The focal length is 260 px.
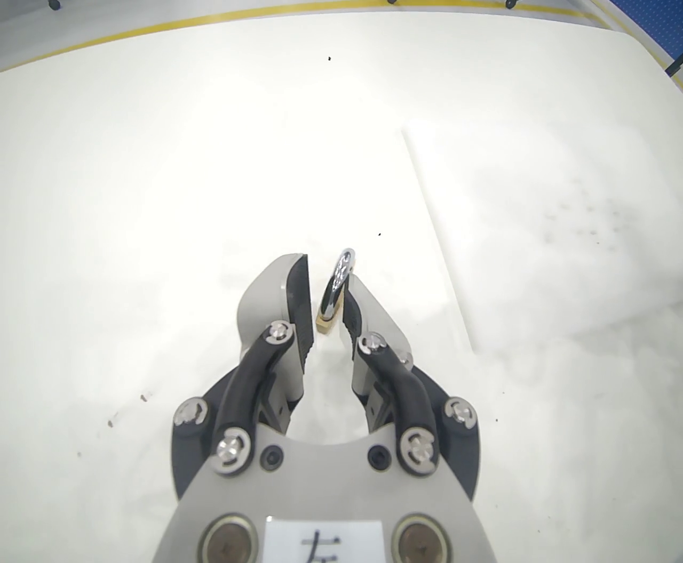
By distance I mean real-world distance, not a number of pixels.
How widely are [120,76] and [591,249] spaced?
17.74 inches

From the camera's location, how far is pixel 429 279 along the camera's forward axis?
187 millimetres

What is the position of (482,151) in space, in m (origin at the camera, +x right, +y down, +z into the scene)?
(0.136, -0.117, 0.223)

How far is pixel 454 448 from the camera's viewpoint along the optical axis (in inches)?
2.59

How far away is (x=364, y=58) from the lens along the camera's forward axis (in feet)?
0.807

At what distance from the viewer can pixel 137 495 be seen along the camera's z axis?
13.7cm

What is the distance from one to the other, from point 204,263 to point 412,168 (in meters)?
0.181

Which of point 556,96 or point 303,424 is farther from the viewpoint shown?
point 556,96

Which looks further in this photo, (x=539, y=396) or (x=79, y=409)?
(x=539, y=396)

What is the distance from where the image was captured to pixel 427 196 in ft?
0.673

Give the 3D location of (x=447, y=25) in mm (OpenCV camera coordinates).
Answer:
(138, -305, 279)

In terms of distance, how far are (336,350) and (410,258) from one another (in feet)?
0.281

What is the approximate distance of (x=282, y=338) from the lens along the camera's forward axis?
79 mm

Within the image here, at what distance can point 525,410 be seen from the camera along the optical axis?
0.170 meters

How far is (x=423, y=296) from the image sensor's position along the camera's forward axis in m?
0.184

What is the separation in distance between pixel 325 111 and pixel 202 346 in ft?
0.710

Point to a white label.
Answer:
(324,541)

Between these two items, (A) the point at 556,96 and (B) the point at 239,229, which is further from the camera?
(A) the point at 556,96
